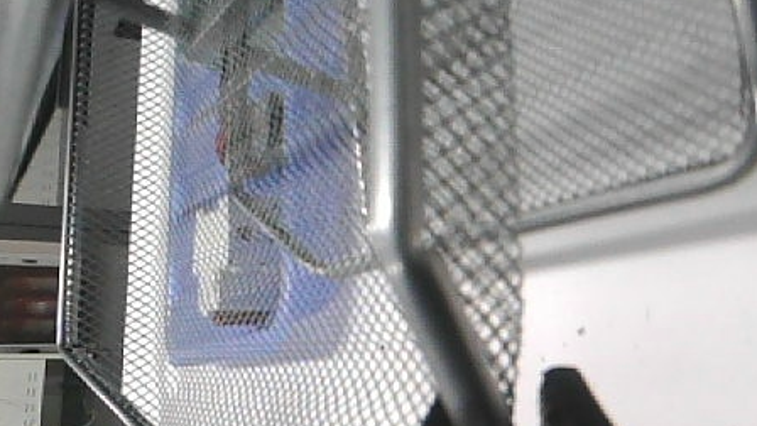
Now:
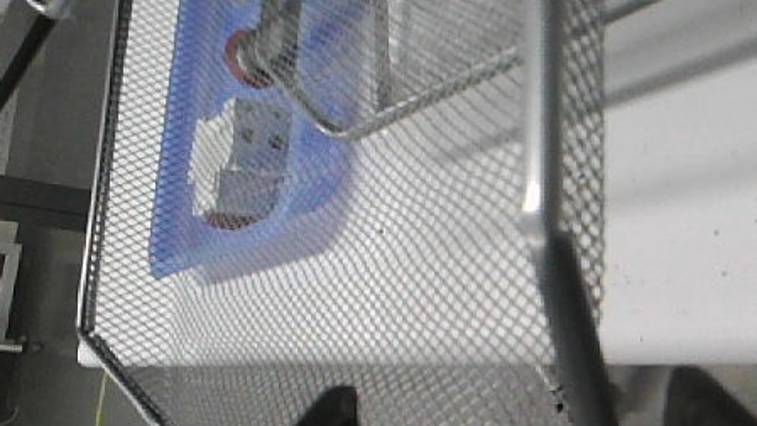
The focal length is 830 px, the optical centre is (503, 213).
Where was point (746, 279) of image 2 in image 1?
out of view
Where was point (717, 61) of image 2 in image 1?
[725, 229]
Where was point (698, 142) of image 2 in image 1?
[711, 321]
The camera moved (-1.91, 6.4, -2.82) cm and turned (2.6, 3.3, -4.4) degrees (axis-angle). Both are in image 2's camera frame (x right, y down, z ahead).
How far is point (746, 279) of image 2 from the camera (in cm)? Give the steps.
In image 1: out of view, so can't triangulate
Estimated depth ≈ 23.2 cm
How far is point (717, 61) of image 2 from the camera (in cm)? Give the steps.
In image 1: (725, 229)
Lens distortion: small
Without the rotation = (725, 229) rotated by (-2.6, -3.3, 4.4) degrees = (672, 281)
Disparity in y = 281 − 61 = 220 px
Pixels from centre = 281 − 213 = 68 px
Depth = (focal length × move down − pixels from centre × move ahead) ÷ disparity = (830 × 6.4 − 68 × (-2.82)) ÷ 220 = (5312 − (-191.76)) ÷ 220 = 5503.76 ÷ 220 = 25.0 cm
